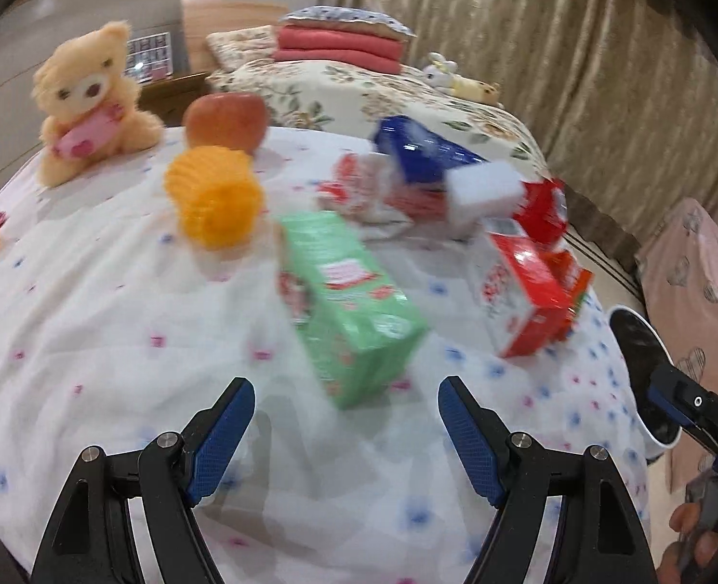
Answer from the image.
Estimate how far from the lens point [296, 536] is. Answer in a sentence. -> The camera sees point [296, 536] at a depth of 3.3 in.
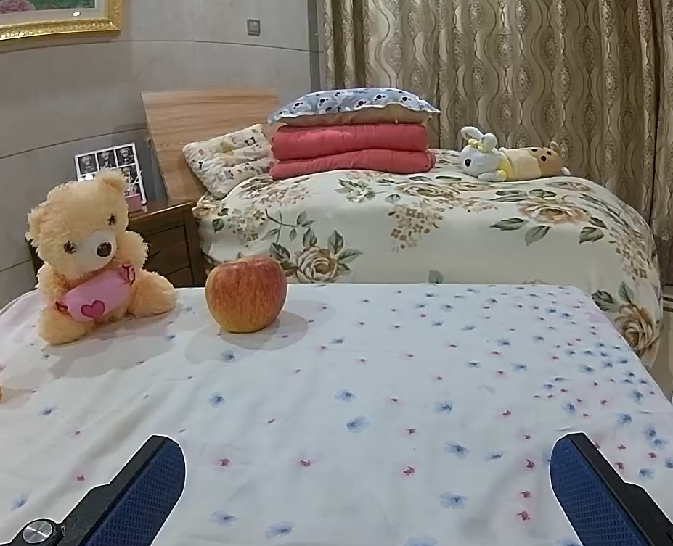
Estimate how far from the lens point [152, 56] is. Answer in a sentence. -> The camera sees point [152, 56] at a depth of 65.1 in.
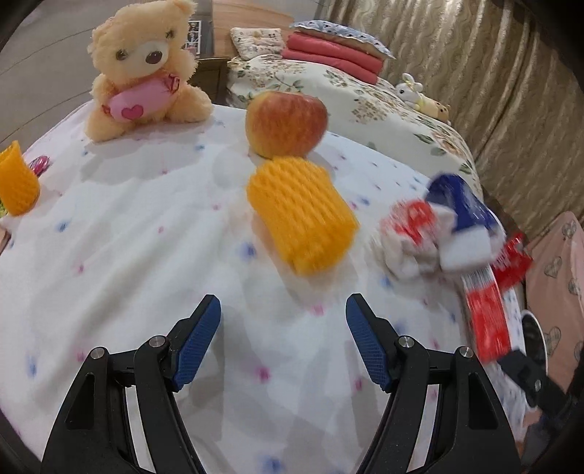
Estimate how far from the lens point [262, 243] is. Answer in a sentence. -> The camera sees point [262, 243] at a depth of 6.5 in.
